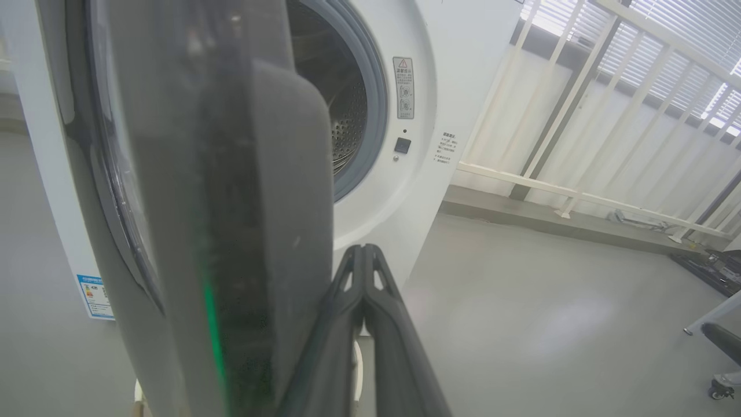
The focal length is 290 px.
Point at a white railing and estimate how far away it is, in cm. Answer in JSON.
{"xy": [649, 28], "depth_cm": 105.0}
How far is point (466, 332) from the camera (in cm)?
74.2
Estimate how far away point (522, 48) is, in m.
1.140
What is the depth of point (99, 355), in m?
0.482
